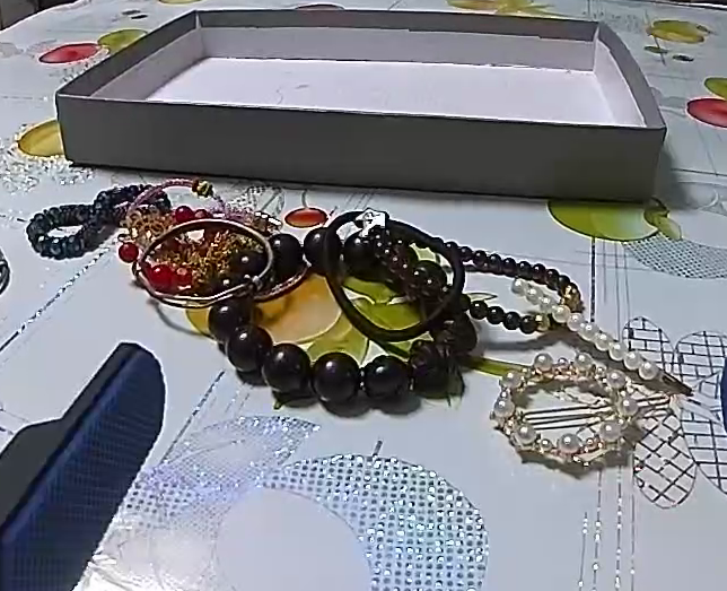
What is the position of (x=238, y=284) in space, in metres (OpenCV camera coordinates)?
(-0.041, -0.003, 0.228)

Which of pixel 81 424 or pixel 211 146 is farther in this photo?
pixel 211 146

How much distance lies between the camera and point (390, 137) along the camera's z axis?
0.285 meters

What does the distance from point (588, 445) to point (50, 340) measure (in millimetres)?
174

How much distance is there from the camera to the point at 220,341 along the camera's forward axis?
0.218 metres

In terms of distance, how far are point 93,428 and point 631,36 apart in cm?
57.2

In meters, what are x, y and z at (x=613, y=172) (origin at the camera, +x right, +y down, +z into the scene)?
(0.109, -0.052, 0.286)

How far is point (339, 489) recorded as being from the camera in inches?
6.89

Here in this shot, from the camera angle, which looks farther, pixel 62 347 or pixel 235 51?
pixel 235 51

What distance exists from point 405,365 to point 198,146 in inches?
6.46

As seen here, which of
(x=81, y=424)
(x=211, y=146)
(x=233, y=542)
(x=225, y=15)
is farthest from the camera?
(x=225, y=15)

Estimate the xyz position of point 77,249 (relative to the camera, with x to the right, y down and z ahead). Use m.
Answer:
(-0.116, -0.015, 0.266)

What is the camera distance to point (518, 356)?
8.47 inches

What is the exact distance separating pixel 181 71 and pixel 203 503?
0.352 meters

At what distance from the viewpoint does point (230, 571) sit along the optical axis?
15.4 centimetres

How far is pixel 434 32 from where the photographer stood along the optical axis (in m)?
0.439

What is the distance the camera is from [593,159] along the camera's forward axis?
0.928ft

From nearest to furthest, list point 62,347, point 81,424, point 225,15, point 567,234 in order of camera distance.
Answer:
point 81,424, point 62,347, point 567,234, point 225,15

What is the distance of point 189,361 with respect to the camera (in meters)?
0.216

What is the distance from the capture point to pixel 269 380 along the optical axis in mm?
200

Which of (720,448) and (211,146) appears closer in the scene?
(720,448)

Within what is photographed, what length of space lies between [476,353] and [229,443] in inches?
3.21

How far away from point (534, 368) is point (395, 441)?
0.167ft
